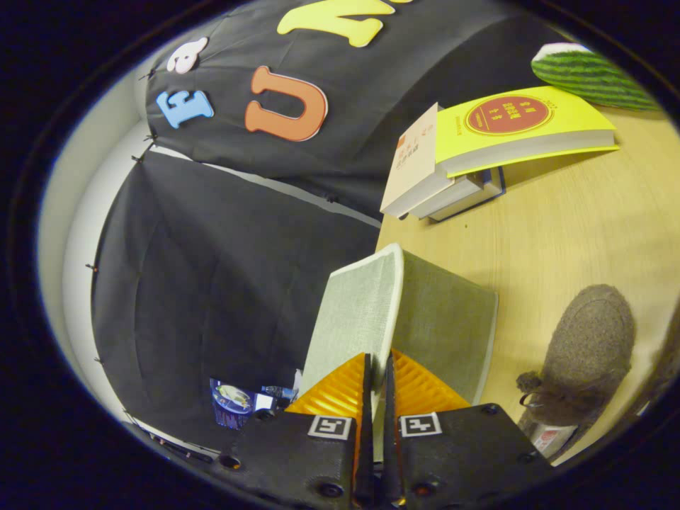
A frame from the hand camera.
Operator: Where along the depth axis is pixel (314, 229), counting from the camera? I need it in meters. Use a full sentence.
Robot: From where the picture was taken, pixel (314, 229) is about 1.002m away.
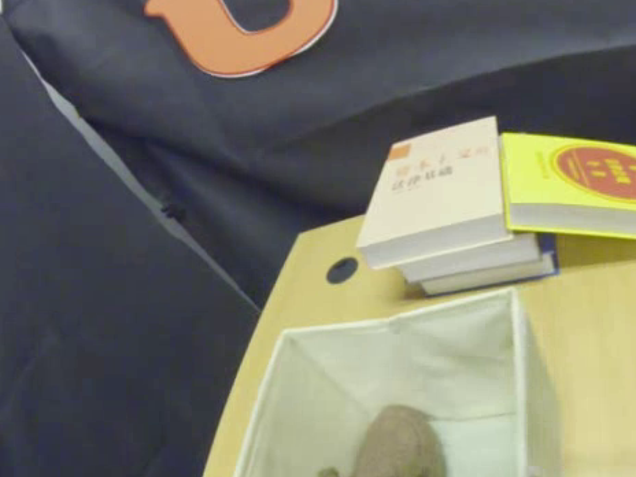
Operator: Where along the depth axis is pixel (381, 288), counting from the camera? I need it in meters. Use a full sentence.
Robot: From where the picture was taken, pixel (381, 288) is about 0.577m away.
